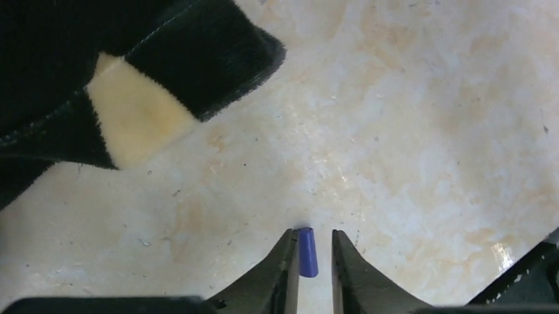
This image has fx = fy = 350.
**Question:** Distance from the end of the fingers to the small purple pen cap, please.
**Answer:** Approximately 2.9 in

